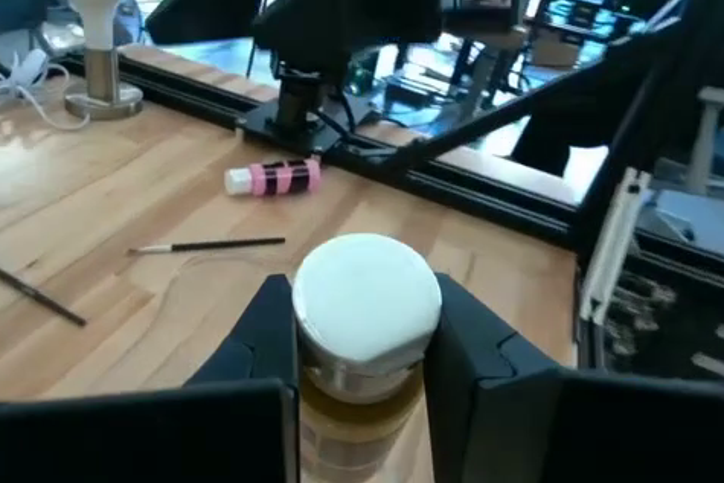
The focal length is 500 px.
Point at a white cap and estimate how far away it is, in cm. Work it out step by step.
Position in the image: (366, 284)
Opposite edges: (295, 283), (437, 322)
Apparent span = √((437 - 295)² + (322 - 283)²) = 147 px
Real span ≈ 2.6 cm
Depth = focal length × real span / apparent span = 500 × 2.6 / 147 = 8.8 cm
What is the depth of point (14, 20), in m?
3.12
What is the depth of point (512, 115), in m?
0.50
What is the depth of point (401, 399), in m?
0.10
